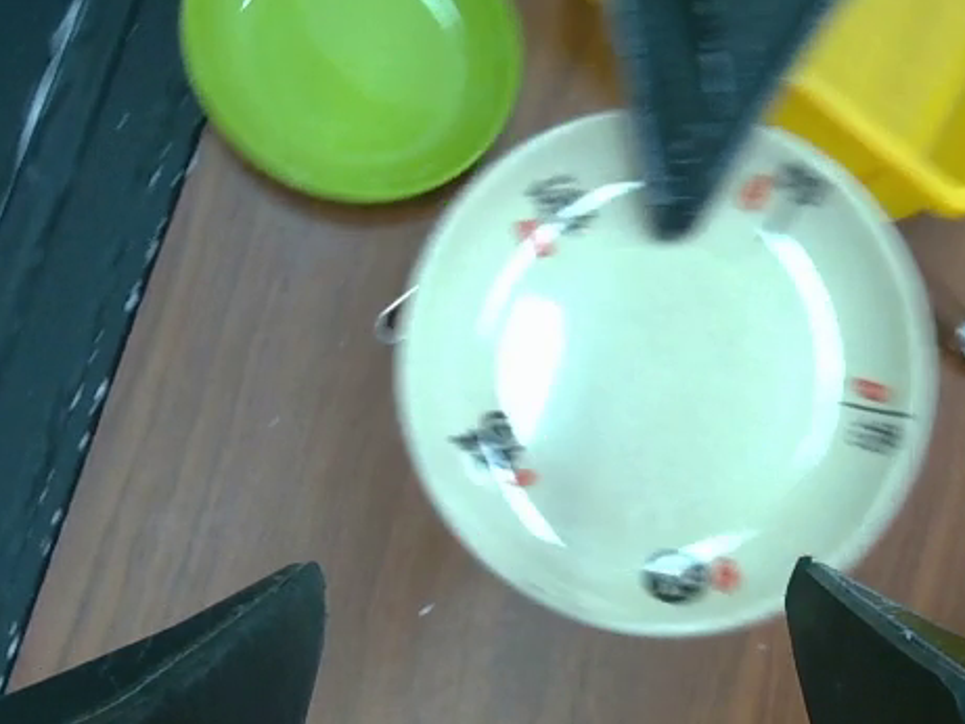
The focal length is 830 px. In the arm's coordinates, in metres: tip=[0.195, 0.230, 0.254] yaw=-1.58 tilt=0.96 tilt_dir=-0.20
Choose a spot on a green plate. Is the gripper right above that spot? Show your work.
Green plate: at (365, 82)
Where the gripper would land: (475, 562)
Gap right in the image ≈ -0.031 m
Gap up in the image ≈ 0.223 m
Image right, in the arm's axes = (cos(yaw), sin(yaw)) = (cos(-1.58), sin(-1.58)) = (-0.009, -1.000)
Image up, in the arm's axes = (-sin(yaw), cos(yaw)) = (1.000, -0.009)
Move = gap right * image right + gap up * image up = -0.031 * (-0.009, -1.000) + 0.223 * (1.000, -0.009) = (0.223, 0.029) m
New position = tip + move = (0.195, 0.230) + (0.223, 0.029) = (0.418, 0.259) m
Length of the move = sqrt(0.223^2 + 0.029^2) = 0.225 m
Lined up (within 0.02 m)? 0.225 >= 0.02, so no
